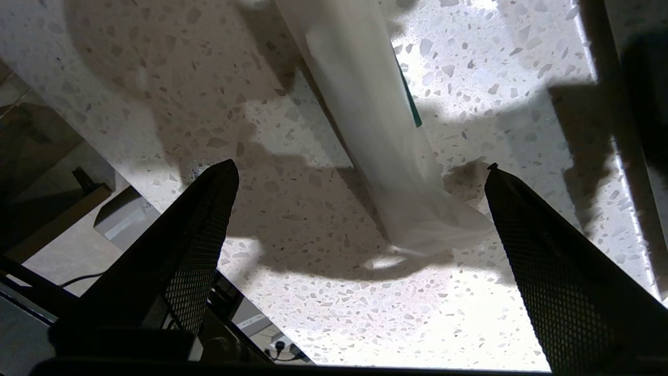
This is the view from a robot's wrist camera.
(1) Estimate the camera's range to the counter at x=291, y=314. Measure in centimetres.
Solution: 17.3 cm
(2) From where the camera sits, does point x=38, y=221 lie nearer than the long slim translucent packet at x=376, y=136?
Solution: no
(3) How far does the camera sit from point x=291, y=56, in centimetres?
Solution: 11.5 cm
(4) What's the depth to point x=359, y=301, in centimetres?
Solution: 16.7 cm
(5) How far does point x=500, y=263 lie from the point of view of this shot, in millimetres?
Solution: 154 mm
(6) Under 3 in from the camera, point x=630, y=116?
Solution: no
